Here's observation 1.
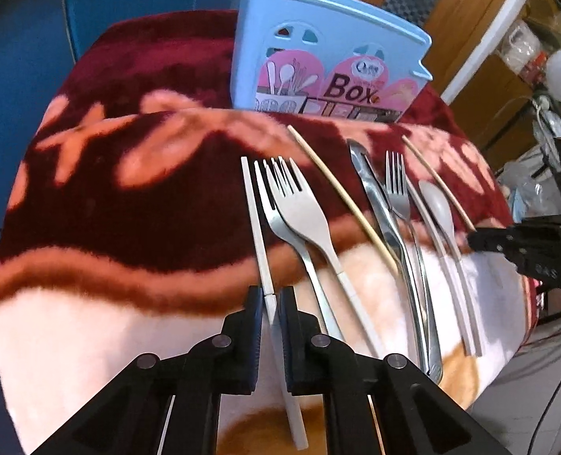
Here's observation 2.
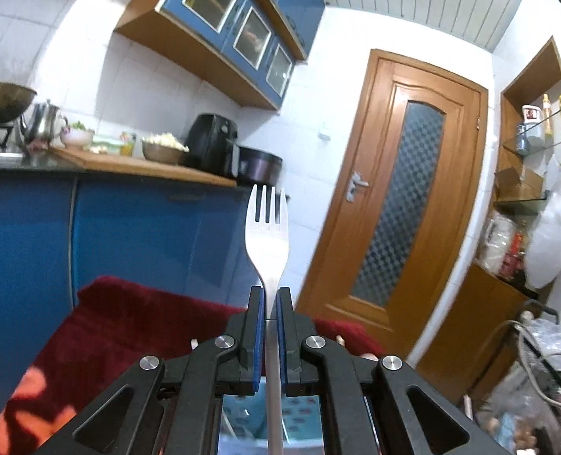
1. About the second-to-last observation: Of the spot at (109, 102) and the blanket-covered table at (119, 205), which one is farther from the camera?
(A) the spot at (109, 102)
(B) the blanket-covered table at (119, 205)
(A)
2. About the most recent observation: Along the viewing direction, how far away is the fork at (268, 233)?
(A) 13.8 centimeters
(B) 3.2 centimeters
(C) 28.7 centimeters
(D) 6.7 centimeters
(A)
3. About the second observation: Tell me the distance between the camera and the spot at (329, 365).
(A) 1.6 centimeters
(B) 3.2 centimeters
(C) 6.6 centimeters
(C)
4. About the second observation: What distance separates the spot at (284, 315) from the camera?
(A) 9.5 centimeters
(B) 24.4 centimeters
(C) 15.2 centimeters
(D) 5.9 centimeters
(A)
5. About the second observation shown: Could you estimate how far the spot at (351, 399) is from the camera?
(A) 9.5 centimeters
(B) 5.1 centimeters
(B)
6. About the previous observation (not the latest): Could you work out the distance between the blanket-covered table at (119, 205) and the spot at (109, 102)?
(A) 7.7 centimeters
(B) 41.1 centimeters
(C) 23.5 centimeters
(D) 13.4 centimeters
(D)
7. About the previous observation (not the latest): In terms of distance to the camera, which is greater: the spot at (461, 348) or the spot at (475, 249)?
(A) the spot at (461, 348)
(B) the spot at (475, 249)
(B)
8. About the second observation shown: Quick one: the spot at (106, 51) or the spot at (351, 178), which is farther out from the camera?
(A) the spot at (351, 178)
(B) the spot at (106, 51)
(A)
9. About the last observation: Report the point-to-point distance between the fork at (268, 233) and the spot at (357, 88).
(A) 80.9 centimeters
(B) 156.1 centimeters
(B)
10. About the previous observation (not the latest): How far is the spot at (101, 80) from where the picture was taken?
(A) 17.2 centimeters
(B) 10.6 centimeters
(A)
